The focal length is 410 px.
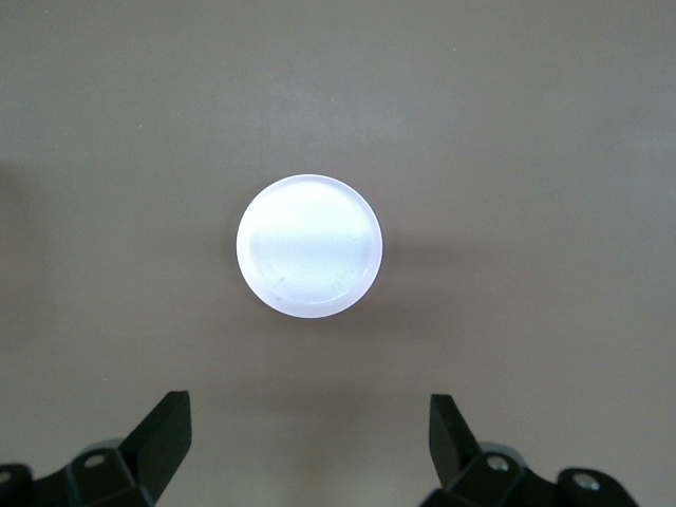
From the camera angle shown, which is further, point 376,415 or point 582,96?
point 376,415

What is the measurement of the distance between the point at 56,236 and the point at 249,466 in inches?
16.25

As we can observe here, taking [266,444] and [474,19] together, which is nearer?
[474,19]

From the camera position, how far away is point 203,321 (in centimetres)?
55.1

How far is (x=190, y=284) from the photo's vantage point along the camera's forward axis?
0.542 m

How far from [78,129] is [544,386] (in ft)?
2.316

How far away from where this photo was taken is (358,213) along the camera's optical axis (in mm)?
519

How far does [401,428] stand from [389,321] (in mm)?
161

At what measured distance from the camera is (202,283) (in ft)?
1.777

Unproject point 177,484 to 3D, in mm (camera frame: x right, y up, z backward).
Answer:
(-238, -336, -593)

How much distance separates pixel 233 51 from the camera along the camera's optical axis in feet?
1.607

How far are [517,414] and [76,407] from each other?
624mm

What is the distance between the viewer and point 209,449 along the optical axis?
58.4 centimetres

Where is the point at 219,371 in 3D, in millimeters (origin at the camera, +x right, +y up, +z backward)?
(-168, -161, -564)

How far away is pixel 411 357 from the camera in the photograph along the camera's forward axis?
564mm

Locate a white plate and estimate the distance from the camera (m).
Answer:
[308, 245], 0.527 m

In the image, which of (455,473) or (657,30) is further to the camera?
(657,30)

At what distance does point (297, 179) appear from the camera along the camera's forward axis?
19.88 inches
